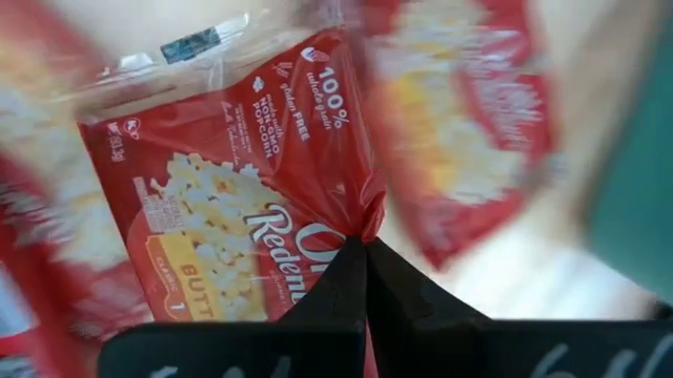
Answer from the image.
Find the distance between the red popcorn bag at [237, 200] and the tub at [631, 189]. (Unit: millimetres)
220 mm
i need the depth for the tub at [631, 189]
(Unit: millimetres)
194 mm
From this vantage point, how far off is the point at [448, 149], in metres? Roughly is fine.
0.17 m
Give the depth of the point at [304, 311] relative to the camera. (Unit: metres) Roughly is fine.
0.06 m
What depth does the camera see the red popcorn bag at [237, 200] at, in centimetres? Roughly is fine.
12 cm
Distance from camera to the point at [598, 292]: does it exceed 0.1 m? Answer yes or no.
Yes
